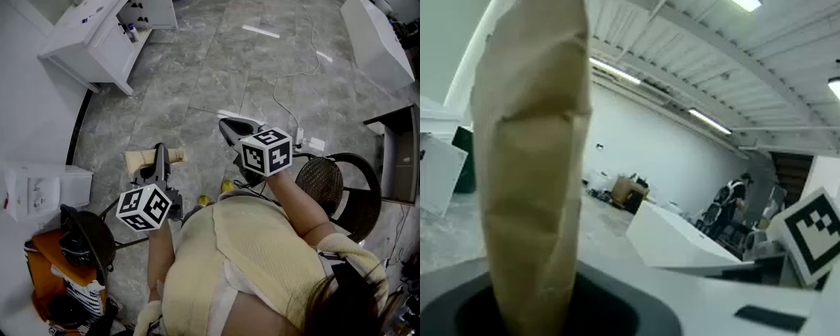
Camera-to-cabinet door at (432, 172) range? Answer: 0.92 m
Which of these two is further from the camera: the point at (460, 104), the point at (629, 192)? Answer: the point at (629, 192)
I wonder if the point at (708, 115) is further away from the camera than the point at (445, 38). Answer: yes
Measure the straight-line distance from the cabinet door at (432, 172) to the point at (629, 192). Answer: 4.42 m
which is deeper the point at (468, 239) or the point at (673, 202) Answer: the point at (673, 202)
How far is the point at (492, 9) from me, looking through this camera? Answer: 1.81 m
